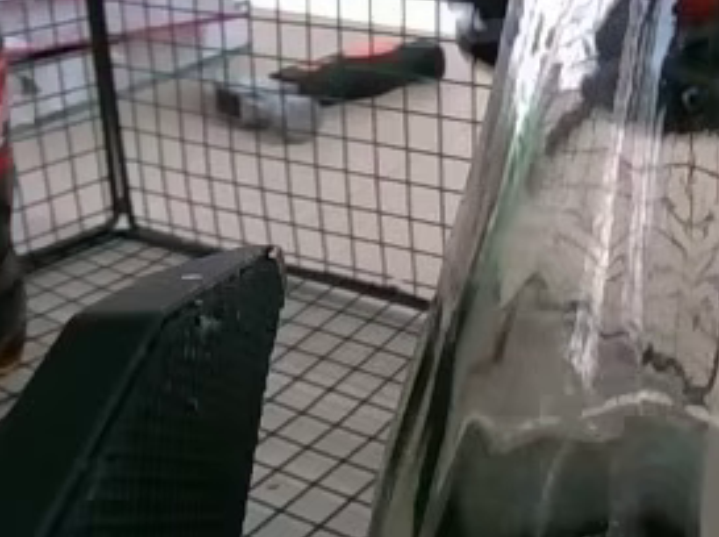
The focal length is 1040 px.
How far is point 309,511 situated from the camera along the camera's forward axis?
0.882 feet

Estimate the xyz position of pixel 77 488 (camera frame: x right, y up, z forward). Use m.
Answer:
(-0.016, -0.013, 0.065)

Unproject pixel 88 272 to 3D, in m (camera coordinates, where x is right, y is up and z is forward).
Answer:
(-0.101, -0.001, 0.421)

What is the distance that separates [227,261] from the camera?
10.1 centimetres

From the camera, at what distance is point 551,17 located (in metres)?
0.084

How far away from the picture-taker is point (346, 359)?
0.338 metres

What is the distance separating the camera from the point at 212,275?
0.095 meters

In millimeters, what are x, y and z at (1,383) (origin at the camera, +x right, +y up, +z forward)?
(-106, -34, 341)

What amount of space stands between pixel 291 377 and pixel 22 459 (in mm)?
265

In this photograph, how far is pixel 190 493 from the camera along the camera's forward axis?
0.261 feet

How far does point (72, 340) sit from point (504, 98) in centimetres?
4.0

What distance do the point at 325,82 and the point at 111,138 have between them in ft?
0.618

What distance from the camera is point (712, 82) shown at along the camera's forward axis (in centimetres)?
7.8

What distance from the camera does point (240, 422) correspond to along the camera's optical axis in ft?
0.300

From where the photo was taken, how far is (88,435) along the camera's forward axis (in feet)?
0.219
